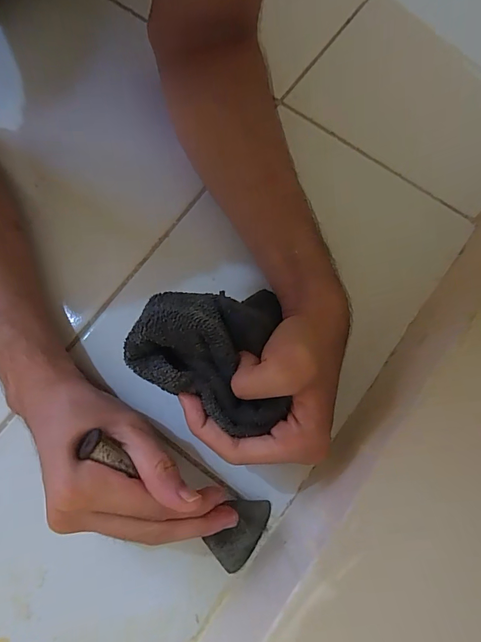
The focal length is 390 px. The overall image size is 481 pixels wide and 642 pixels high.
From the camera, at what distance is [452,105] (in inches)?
17.96

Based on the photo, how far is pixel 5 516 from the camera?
0.269 metres

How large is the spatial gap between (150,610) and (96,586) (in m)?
0.041

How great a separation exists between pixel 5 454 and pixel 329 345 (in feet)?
0.810

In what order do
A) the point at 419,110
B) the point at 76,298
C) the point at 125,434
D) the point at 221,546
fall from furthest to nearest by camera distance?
the point at 419,110 > the point at 76,298 > the point at 221,546 > the point at 125,434

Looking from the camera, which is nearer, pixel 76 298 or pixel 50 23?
pixel 76 298

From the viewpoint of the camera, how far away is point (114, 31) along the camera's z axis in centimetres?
41.0

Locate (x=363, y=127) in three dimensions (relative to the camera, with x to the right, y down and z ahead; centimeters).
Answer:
(16.4, -25.6, 54.0)

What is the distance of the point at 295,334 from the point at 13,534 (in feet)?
0.799

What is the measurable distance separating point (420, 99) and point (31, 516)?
583 millimetres

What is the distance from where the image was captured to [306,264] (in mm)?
267

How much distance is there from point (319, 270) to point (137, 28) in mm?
337

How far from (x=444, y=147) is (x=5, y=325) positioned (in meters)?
0.492

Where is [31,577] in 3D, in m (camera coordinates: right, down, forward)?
(-0.144, 0.178, 0.258)

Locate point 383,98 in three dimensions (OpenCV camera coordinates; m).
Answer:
(0.180, -0.278, 0.513)

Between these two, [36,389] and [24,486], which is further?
[24,486]

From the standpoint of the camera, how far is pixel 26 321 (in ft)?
0.871

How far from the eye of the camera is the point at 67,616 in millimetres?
254

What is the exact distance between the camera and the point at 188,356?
0.737ft

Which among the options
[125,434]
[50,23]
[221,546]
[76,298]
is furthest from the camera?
[50,23]

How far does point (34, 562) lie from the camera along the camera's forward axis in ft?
0.857

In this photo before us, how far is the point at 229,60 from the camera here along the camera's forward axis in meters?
0.316

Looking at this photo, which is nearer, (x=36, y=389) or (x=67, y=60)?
(x=36, y=389)
